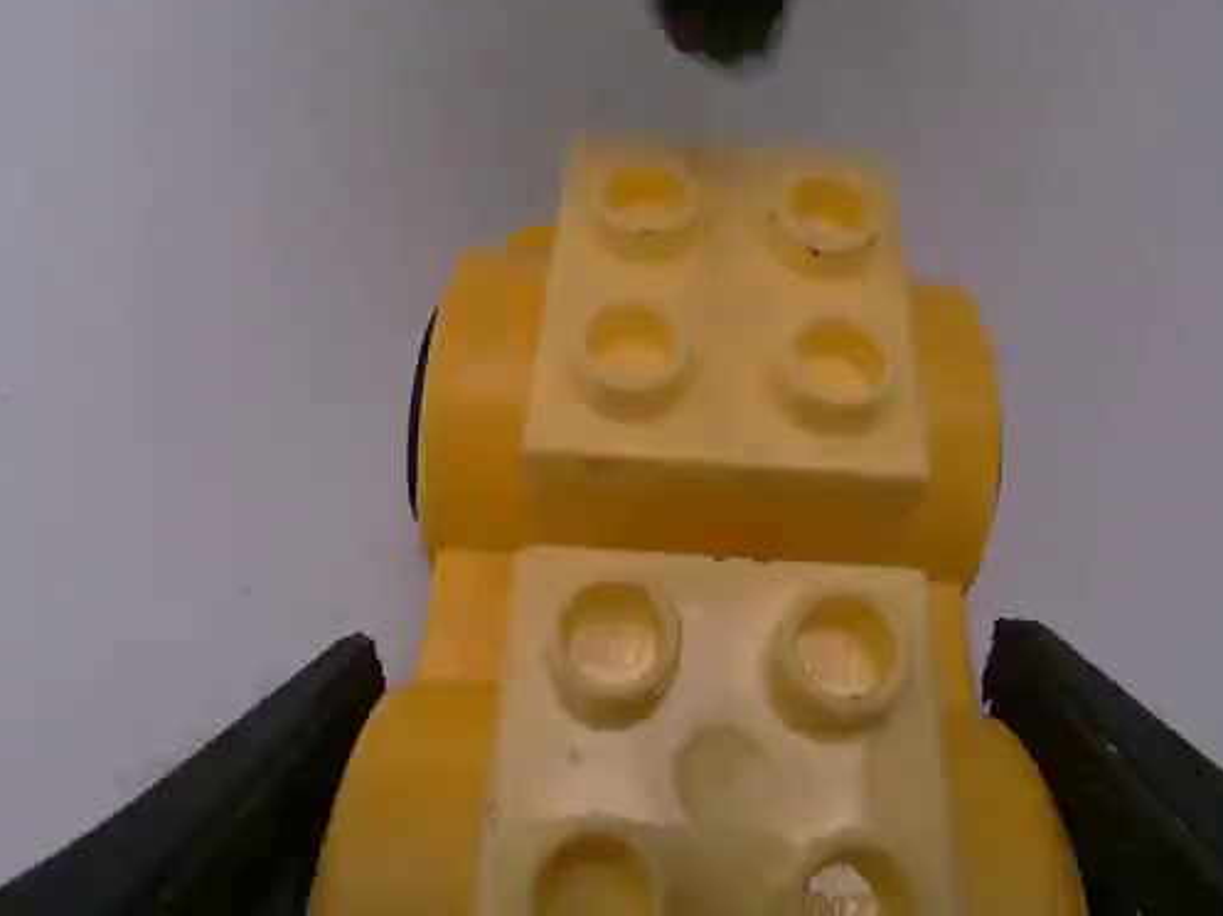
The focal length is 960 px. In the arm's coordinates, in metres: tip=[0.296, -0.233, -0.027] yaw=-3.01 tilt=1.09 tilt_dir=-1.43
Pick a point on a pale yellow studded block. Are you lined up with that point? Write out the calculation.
Pale yellow studded block: at (722, 744)
Going straight down, the gripper lands at: (690, 683)
Gap right in the image ≈ 0.003 m
Gap up in the image ≈ -0.011 m
Image right, in the arm's axes = (cos(yaw), sin(yaw)) = (cos(-3.01), sin(-3.01)) = (-0.991, -0.131)
Image up, in the arm's axes = (-sin(yaw), cos(yaw)) = (0.131, -0.991)
Move = gap right * image right + gap up * image up = 0.003 * (-0.991, -0.131) + (-0.011) * (0.131, -0.991) = (-0.004, 0.011) m
Goal = tip + move = (0.296, -0.233) + (-0.004, 0.011) = (0.292, -0.222) m
Distance to move = sqrt((-0.004)^2 + 0.011^2) = 0.012 m
Lined up (within 0.02 m)? 0.012 < 0.02, so yes
